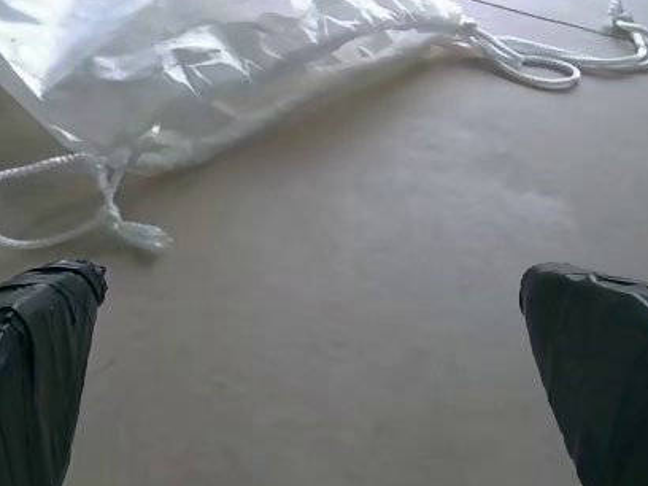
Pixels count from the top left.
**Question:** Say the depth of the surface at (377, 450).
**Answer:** 160 millimetres

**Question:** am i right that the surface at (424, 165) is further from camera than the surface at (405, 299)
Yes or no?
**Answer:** yes

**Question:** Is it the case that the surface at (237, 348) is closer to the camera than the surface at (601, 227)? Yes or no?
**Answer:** yes

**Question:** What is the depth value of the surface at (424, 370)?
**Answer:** 179 millimetres

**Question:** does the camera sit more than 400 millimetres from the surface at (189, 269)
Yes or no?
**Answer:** no

